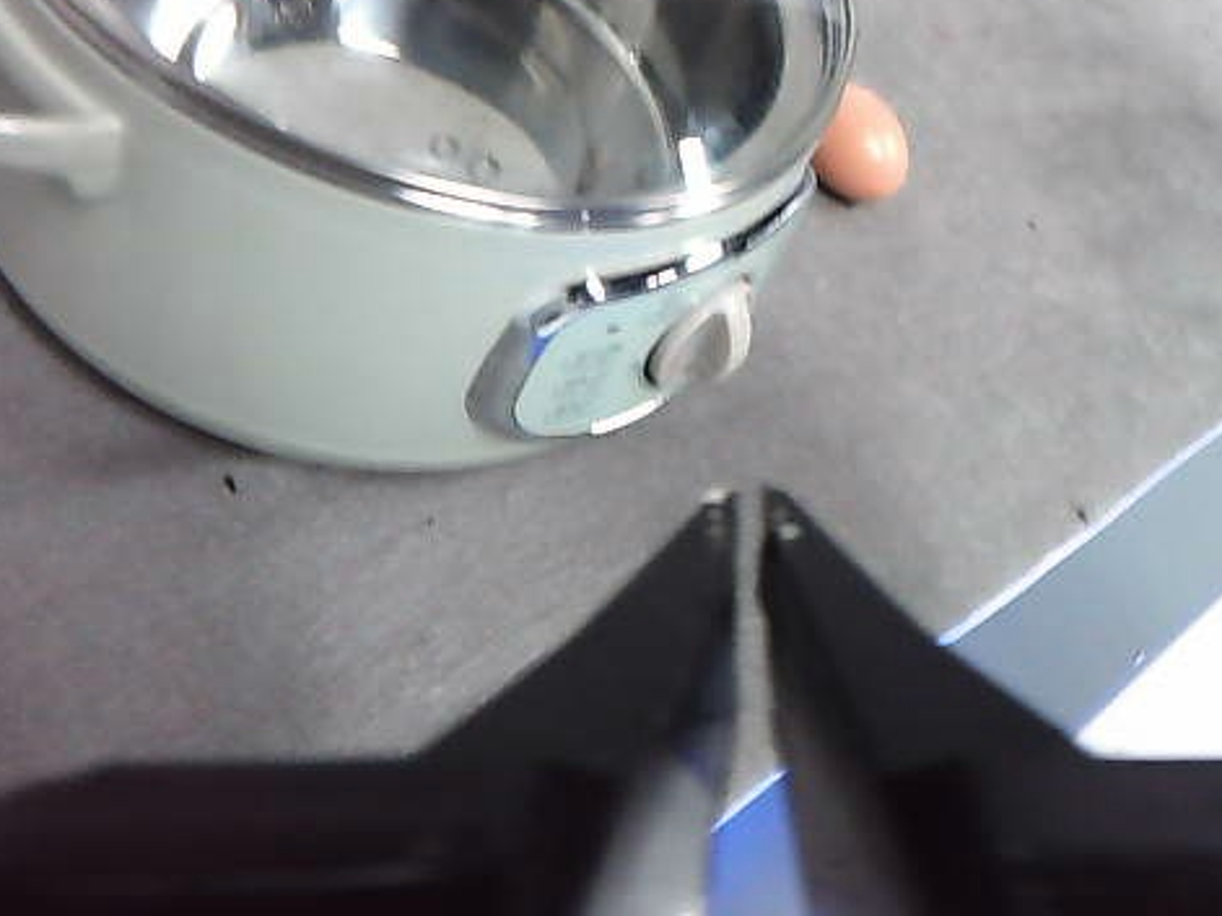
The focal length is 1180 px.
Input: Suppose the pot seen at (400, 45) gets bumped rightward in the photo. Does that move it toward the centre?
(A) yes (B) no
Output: A
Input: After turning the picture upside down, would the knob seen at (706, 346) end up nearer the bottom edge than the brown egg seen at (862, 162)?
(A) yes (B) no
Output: B
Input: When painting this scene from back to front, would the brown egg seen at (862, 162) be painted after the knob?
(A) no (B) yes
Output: A
